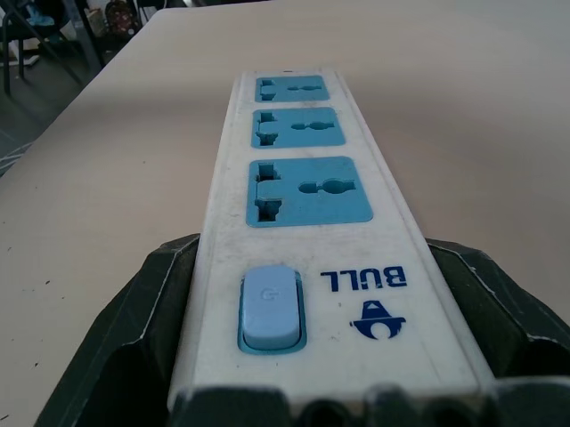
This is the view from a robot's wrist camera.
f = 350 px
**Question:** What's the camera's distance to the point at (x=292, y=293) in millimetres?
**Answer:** 69

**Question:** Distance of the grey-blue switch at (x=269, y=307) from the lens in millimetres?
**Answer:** 67

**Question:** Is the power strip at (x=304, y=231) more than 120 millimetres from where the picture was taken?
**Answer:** no

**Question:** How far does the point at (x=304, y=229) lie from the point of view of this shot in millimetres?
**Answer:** 87

